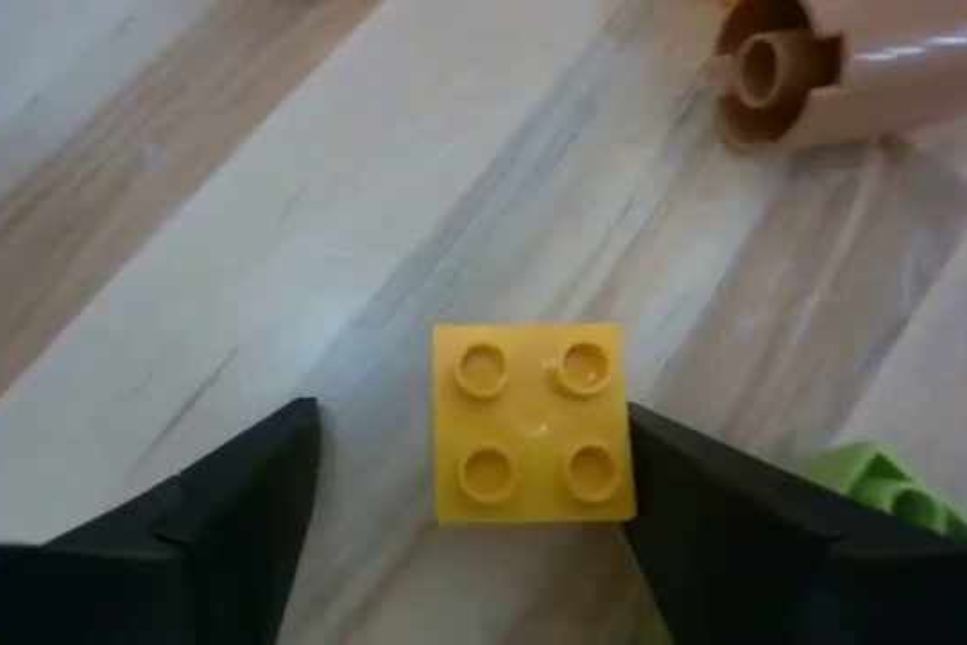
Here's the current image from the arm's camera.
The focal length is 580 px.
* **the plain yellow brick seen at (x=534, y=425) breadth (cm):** 3.1
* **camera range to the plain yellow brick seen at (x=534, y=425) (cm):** 9.4
